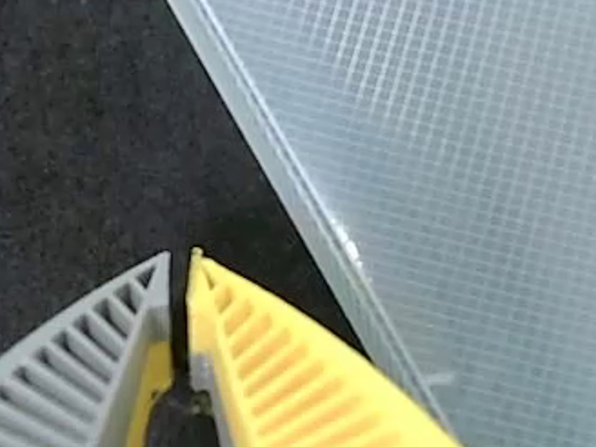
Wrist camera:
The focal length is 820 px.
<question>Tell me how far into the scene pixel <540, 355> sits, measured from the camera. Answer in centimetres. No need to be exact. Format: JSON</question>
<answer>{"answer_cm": 14}</answer>
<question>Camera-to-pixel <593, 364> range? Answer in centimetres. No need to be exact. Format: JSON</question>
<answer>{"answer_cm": 14}</answer>
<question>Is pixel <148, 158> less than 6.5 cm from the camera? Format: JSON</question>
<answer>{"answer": false}</answer>
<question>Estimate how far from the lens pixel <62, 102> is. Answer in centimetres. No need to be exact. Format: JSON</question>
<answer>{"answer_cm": 15}</answer>
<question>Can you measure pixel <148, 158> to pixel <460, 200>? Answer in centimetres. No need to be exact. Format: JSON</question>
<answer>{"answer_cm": 6}</answer>
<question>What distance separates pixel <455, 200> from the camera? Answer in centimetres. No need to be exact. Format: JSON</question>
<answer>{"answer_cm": 14}</answer>
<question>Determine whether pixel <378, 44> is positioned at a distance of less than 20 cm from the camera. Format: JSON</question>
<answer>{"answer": true}</answer>
